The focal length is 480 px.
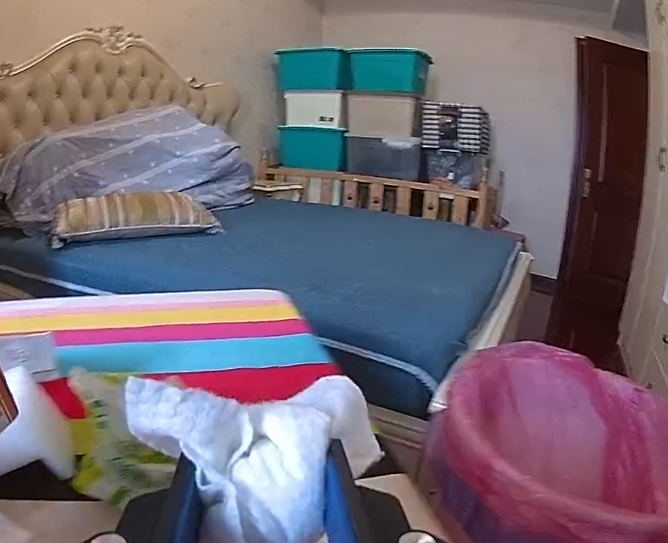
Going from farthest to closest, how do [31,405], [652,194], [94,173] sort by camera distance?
[652,194]
[94,173]
[31,405]

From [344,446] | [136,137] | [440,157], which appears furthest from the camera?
[440,157]

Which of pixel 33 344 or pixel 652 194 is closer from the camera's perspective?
pixel 33 344

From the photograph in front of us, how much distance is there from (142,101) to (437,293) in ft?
7.026

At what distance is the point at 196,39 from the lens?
9.495 feet

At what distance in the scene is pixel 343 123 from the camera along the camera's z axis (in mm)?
3543

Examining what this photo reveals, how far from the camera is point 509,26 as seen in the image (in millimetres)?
3544

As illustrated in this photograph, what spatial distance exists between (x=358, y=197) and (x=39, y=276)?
8.294ft

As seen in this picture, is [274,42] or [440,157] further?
[274,42]

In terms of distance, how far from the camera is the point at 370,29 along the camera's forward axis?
412.2cm

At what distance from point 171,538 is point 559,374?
0.410 meters

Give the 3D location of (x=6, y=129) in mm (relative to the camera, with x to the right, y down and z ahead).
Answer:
(-1453, -715, 1748)

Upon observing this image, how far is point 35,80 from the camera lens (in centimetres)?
184.5

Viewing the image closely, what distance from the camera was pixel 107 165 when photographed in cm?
180.6

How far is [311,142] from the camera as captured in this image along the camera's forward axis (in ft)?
12.046

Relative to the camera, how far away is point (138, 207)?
1.493 meters

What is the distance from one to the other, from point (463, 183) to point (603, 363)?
1526 millimetres

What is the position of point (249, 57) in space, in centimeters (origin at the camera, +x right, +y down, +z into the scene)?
(-59.5, -167.8, 341.3)

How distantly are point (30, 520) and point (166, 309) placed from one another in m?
0.337

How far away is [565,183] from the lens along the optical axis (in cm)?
364.6

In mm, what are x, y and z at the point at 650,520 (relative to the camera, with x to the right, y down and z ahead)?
(188, 129, 200)

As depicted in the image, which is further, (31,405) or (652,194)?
(652,194)

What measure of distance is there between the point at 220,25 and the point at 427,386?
10.305ft
